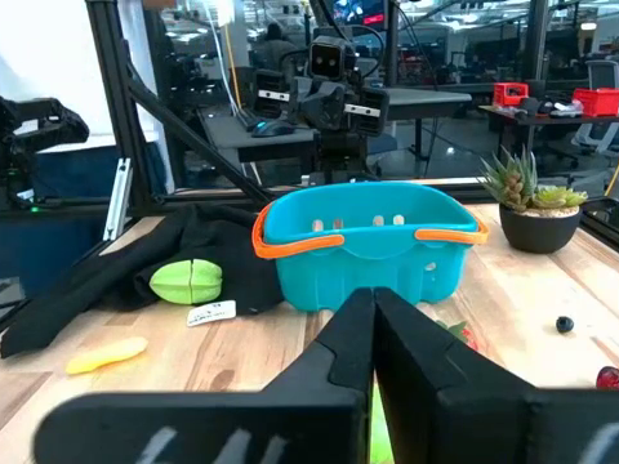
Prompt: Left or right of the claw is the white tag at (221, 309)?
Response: left

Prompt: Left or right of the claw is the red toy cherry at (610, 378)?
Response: right

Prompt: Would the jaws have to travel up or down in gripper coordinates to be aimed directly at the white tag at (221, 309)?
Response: down

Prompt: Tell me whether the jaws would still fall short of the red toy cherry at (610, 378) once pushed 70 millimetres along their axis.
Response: yes

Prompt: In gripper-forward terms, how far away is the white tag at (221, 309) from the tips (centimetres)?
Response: 29.4

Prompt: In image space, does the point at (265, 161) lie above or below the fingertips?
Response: above

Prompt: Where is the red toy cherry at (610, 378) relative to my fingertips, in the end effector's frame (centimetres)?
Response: 19.6 to the right, 15.8 down and 16.1 forward

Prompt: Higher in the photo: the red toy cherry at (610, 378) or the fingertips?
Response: the fingertips

